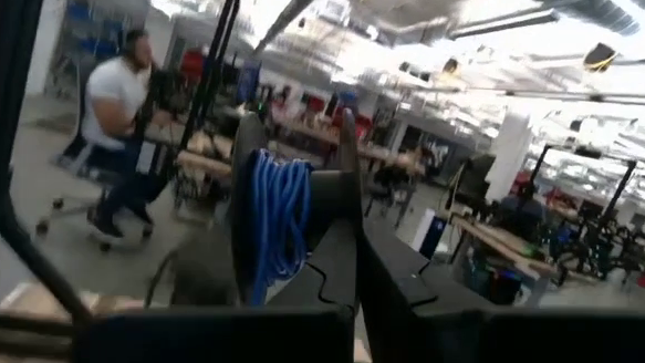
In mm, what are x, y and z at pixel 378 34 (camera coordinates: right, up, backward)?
(822, 2136, -5118)

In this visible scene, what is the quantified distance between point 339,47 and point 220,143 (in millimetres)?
3402

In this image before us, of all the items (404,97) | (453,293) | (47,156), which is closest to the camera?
(453,293)

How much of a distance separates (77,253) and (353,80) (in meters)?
4.19

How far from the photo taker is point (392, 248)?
0.08m

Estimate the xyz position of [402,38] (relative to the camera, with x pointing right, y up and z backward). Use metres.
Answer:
(1.155, 2.078, -5.096)

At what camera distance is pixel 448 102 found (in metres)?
5.14

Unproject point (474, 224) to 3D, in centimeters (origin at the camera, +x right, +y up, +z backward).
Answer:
(146.1, -40.8, -344.2)

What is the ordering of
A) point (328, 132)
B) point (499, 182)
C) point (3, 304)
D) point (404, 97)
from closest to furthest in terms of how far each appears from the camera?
point (3, 304) → point (499, 182) → point (328, 132) → point (404, 97)

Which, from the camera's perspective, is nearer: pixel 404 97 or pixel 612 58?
pixel 612 58

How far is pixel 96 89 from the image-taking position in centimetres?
198.4

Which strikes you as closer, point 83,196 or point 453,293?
point 453,293

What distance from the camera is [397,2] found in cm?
457.4

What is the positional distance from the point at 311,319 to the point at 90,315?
680mm

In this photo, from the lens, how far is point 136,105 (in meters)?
2.05

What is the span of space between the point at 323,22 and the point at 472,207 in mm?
3319

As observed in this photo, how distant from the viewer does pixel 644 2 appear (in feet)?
8.19

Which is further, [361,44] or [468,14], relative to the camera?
[361,44]

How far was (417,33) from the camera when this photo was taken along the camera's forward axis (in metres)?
5.02

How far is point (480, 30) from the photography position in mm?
3955

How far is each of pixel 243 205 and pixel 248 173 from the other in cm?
1.2

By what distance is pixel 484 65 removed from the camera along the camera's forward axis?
4.77 metres

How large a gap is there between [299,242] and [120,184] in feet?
7.76
